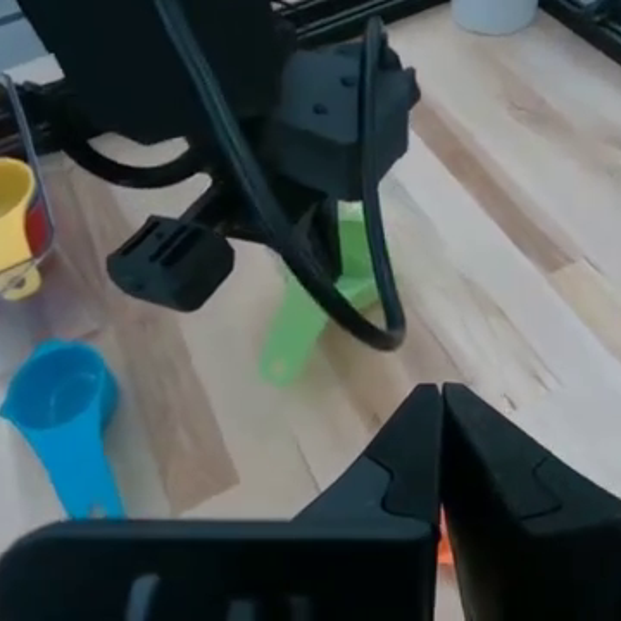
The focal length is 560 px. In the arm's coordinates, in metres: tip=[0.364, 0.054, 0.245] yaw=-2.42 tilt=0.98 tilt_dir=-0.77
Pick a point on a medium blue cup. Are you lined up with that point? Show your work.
Medium blue cup: pixel (62, 388)
Going straight down, the gripper lands at: (462, 600)
Gap right in the image ≈ -0.274 m
Gap up in the image ≈ 0.136 m
Image right, in the arm's axes = (cos(yaw), sin(yaw)) = (cos(-2.42), sin(-2.42)) = (-0.751, -0.661)
Image up, in the arm's axes = (-sin(yaw), cos(yaw)) = (0.661, -0.751)
Move = gap right × image right + gap up × image up = -0.274 × (-0.751, -0.661) + 0.136 × (0.661, -0.751) = (0.296, 0.079) m
Goal = tip + move = (0.364, 0.054) + (0.296, 0.079) = (0.660, 0.133) m
Distance to move = √(0.296² + 0.079²) = 0.306 m
Lined up (within 0.02 m)? 0.306 ≥ 0.02, so no
